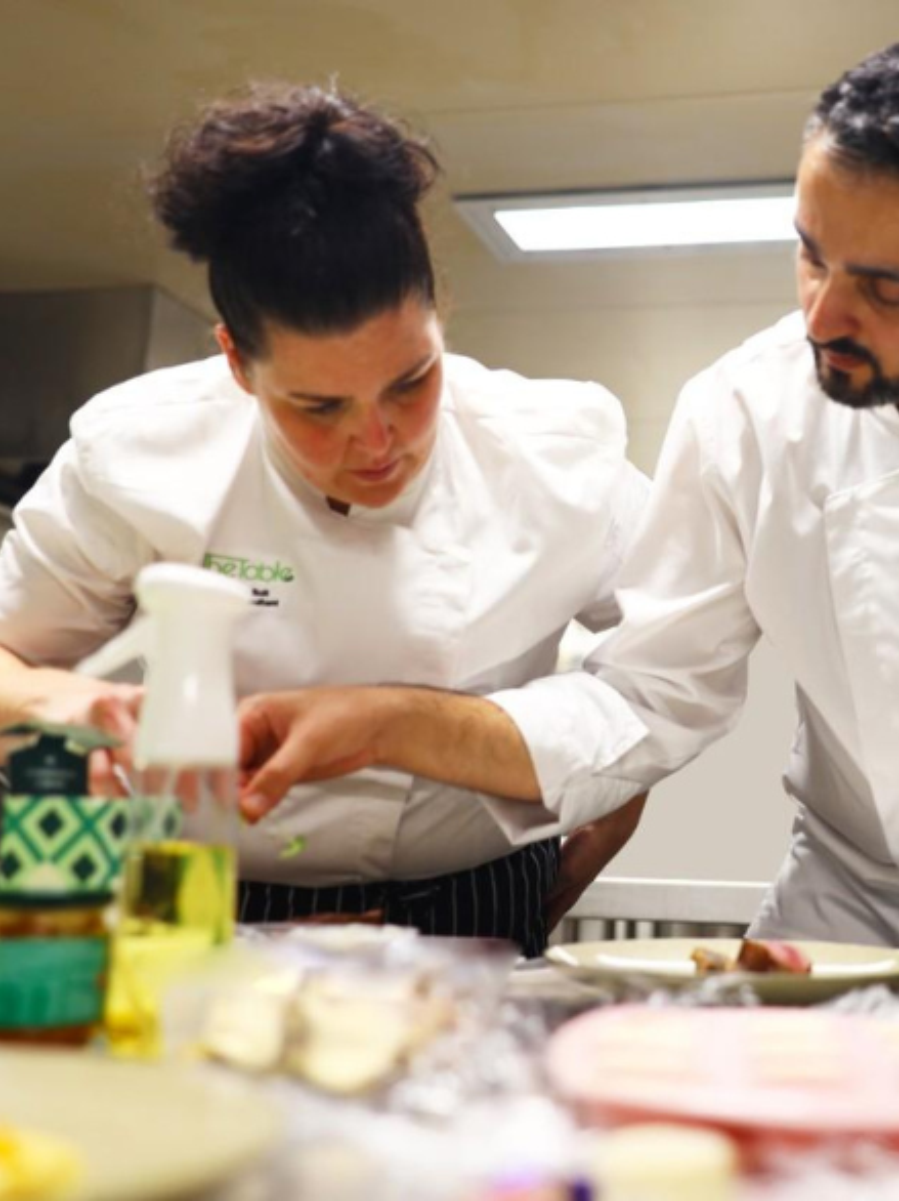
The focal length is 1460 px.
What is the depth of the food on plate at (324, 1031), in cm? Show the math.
Edges: (203, 1007), (444, 1024)
True size ≈ 10.9 cm
Size in pixels = √((444 − 203)² + (1024 − 1007)²) = 242 px
Depth = focal length × true size ÷ size in pixels = 1460 × 10.9 ÷ 242 = 65.8 cm
